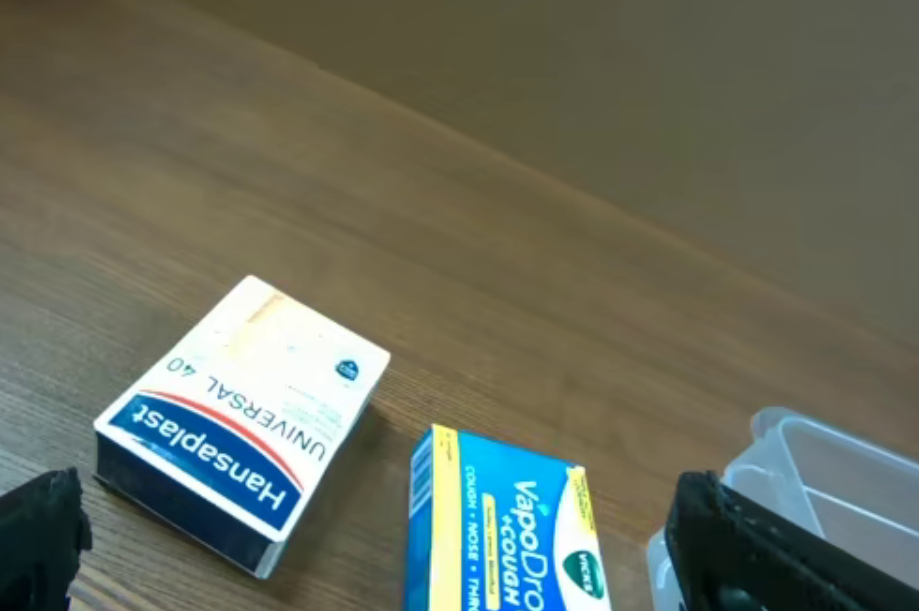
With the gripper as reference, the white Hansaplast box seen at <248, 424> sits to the left.
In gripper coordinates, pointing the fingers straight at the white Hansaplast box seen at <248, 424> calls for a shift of 5.0 centimeters to the left and 7.7 centimeters down.
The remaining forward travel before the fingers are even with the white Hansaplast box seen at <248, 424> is 11.5 centimeters.
